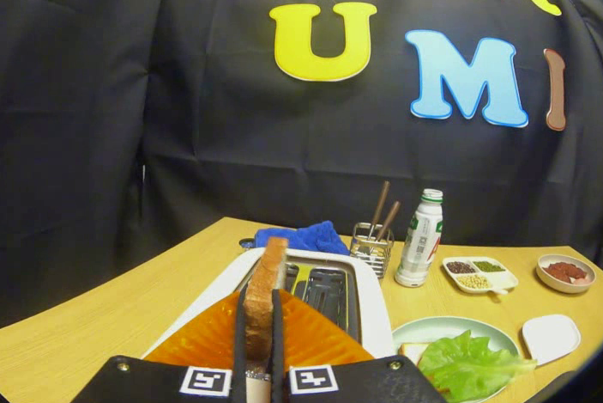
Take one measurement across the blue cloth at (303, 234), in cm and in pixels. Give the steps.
True span ≈ 15.8 cm
Edge pixels: (258, 231), (340, 238)
Span in pixels = √((340 - 258)² + (238 - 231)²) = 82 px
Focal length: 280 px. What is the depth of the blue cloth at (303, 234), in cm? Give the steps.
Depth = focal length · true span / span in pixels = 280 · 15.8 / 82 = 54.0 cm
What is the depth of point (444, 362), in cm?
19.8
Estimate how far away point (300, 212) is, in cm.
73.7
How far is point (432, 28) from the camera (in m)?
0.54
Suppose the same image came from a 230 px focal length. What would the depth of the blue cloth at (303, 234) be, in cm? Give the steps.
Depth = focal length · true span / span in pixels = 230 · 15.8 / 82 = 44.3 cm
